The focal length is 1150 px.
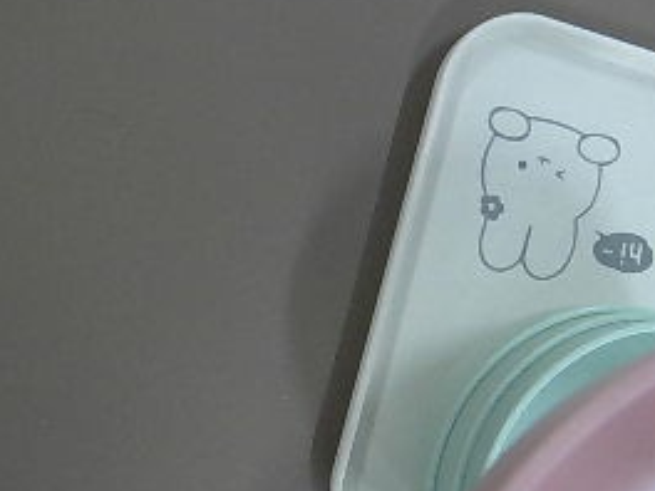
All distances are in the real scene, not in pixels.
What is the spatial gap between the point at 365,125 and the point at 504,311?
0.313 ft

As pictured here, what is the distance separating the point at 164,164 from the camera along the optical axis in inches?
16.16

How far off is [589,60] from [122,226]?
0.637ft

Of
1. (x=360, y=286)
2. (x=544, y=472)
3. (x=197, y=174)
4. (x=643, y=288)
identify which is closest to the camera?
(x=544, y=472)

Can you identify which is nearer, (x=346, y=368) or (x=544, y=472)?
(x=544, y=472)

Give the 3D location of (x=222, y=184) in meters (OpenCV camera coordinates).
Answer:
(-0.038, -0.022, 0.418)

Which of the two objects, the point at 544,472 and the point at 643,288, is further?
the point at 643,288

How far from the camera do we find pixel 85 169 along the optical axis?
402 mm

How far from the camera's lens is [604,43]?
453 mm

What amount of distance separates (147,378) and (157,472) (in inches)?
1.41

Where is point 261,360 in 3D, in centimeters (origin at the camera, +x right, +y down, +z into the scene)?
(-2.5, 4.3, 43.4)

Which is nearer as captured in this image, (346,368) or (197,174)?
(197,174)

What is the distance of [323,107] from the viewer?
0.426m

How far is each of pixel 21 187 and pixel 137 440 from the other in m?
0.102

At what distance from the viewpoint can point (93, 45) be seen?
1.298ft

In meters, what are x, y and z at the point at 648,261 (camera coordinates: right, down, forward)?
(0.132, 0.006, 0.480)

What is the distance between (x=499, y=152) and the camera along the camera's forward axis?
1.477ft

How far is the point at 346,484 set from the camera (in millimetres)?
444

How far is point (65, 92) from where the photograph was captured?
1.298 feet

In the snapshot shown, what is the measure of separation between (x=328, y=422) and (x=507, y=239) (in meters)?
0.100

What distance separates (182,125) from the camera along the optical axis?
410 millimetres

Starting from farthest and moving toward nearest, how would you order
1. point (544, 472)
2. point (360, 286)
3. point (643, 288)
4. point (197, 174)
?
point (643, 288) → point (360, 286) → point (197, 174) → point (544, 472)

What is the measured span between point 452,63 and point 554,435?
0.263 meters
